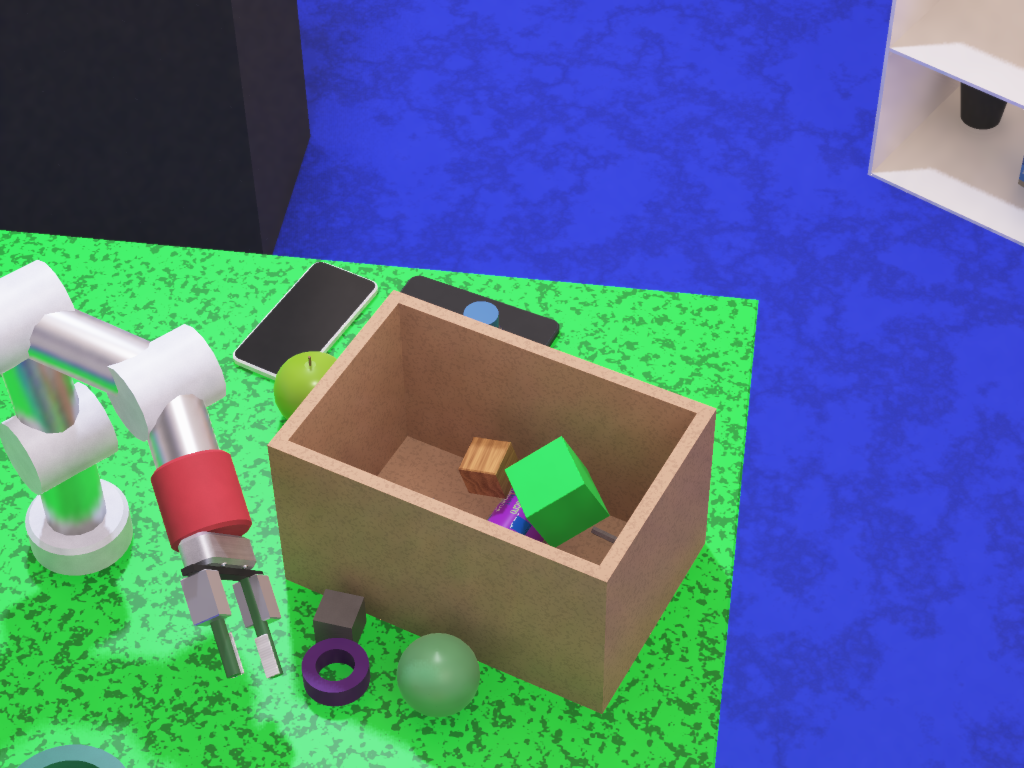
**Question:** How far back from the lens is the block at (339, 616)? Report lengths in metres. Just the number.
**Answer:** 1.77

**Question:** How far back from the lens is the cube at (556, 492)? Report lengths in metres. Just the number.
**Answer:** 1.75

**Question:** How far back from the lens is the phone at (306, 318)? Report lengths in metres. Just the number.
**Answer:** 2.05

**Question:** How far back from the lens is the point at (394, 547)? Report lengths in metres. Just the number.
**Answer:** 1.73

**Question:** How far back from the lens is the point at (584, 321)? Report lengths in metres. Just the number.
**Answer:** 2.05

